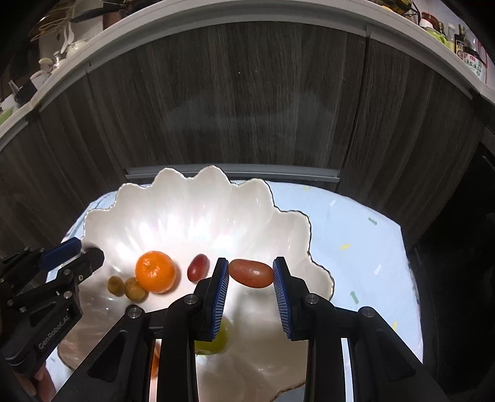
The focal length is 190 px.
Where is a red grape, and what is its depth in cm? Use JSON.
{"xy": [197, 267], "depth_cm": 18.7}
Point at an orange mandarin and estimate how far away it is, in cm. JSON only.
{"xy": [155, 271], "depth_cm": 16.6}
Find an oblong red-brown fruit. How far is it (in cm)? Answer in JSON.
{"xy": [251, 273], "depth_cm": 11.4}
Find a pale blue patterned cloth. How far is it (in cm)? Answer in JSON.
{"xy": [365, 247], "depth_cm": 20.9}
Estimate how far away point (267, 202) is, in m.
0.19
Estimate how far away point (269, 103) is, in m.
0.31
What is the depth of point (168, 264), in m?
0.18
